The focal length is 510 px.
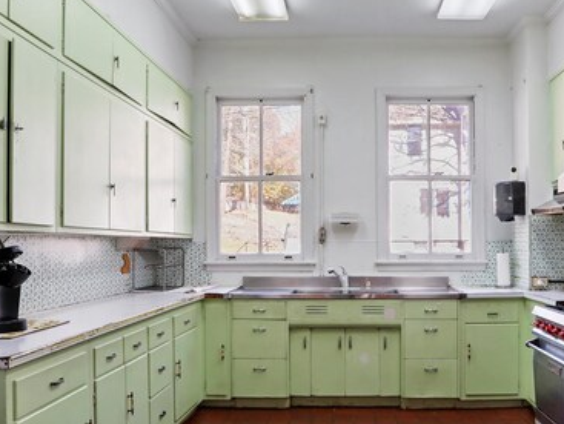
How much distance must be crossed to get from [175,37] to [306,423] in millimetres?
3259

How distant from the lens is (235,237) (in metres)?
4.80

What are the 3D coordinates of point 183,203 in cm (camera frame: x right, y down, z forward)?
(-82, -6, 454)

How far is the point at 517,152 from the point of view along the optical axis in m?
4.31

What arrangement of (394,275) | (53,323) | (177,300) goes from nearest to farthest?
(53,323), (177,300), (394,275)

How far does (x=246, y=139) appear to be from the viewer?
16.0ft

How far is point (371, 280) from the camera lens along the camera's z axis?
4473 mm

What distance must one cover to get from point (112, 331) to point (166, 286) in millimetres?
2007

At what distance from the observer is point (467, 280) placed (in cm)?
438

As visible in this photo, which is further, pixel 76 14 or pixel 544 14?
pixel 544 14

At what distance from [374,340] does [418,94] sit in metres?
2.25

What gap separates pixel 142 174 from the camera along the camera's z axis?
3698mm

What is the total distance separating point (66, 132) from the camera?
282 centimetres

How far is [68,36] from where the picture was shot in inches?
113

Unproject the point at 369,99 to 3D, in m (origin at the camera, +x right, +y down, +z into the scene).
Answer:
(0.81, -1.02, 4.65)

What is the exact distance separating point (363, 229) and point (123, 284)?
205cm

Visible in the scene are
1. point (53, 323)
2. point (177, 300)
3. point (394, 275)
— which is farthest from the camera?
point (394, 275)

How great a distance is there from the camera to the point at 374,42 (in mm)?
4671

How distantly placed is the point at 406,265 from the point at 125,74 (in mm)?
2686

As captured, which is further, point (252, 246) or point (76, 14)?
point (252, 246)

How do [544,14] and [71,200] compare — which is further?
[544,14]

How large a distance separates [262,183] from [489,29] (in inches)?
95.3

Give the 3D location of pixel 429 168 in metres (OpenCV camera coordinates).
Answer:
(1.37, -0.40, 4.61)
